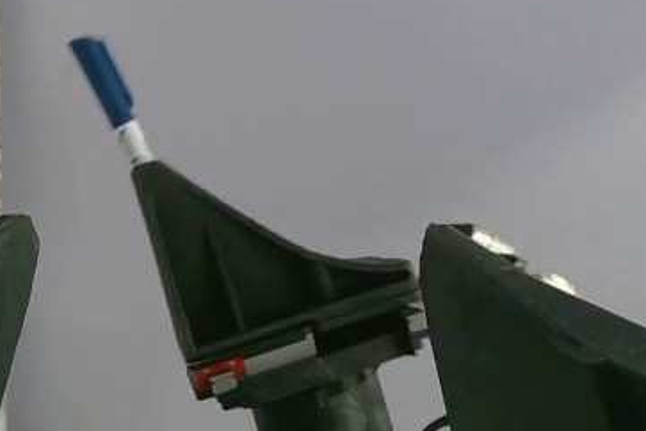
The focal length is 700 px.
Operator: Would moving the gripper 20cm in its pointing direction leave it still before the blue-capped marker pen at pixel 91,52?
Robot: No.
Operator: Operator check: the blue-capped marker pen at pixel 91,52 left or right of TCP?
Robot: Pretty sure it's left.
